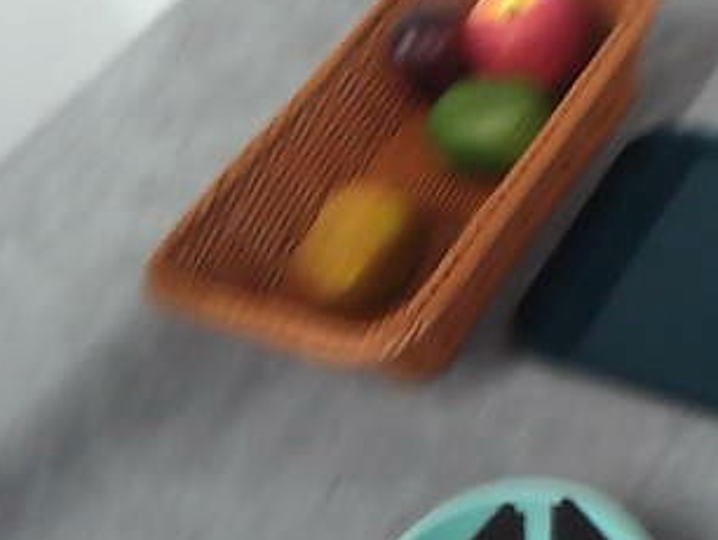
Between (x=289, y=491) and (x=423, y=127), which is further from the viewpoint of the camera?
(x=423, y=127)

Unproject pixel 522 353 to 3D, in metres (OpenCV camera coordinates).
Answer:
(0.078, 0.040, 0.505)

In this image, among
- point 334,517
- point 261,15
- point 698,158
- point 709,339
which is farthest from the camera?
point 261,15

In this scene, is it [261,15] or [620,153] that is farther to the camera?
[261,15]

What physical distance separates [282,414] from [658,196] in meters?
0.222

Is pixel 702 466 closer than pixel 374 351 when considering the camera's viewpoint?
Yes

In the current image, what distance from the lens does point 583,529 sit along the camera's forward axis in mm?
110

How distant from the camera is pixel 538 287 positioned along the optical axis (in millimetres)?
525

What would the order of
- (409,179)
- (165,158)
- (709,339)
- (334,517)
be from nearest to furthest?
(709,339) → (334,517) → (409,179) → (165,158)

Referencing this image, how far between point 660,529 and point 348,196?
0.237 metres

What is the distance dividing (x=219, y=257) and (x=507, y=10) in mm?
207

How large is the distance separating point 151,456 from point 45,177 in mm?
329

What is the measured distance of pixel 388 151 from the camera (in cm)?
64.7

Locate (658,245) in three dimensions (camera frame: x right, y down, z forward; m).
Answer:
(0.146, -0.012, 0.506)

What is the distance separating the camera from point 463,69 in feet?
1.969

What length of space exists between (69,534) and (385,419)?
0.566 ft

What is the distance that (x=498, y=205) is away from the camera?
492mm

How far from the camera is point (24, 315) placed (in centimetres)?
71.6

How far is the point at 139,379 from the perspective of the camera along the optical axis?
622 millimetres

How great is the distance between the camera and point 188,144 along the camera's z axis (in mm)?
775

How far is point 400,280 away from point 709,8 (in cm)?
26.1

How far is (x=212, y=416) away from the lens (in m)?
0.573

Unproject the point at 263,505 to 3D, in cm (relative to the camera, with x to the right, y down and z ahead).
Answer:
(-4.4, 11.2, 51.5)
